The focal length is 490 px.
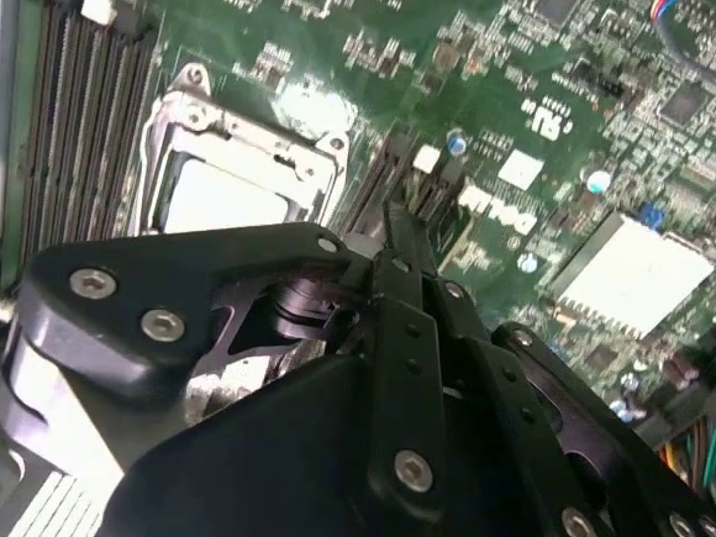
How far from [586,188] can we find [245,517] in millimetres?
174

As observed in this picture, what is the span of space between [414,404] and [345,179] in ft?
0.419

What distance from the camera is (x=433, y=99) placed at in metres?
0.172

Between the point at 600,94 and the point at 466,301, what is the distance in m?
0.097

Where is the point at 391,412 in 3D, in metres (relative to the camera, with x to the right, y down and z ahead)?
(0.005, 0.021, 0.071)

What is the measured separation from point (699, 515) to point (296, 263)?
8.7 centimetres

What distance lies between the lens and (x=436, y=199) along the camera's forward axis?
0.616 feet

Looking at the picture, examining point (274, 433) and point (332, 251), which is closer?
point (274, 433)

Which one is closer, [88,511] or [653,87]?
[653,87]

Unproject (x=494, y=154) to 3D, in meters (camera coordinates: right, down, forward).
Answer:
(0.051, -0.043, 0.181)

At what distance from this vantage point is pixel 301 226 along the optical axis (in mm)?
118

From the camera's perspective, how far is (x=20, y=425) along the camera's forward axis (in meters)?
0.078

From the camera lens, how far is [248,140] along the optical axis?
180 millimetres

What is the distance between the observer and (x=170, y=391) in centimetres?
7.0

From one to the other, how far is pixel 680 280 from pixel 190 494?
203 mm

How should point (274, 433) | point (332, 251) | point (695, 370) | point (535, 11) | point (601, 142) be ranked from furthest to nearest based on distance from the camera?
point (695, 370)
point (601, 142)
point (535, 11)
point (332, 251)
point (274, 433)

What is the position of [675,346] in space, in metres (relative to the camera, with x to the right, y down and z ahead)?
(0.146, 0.036, 0.222)

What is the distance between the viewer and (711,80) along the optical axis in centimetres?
16.1

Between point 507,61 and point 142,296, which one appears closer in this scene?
point 142,296

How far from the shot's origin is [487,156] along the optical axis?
182 millimetres

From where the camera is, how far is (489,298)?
0.217m

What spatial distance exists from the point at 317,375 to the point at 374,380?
10 mm

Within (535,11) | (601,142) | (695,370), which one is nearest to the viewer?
(535,11)
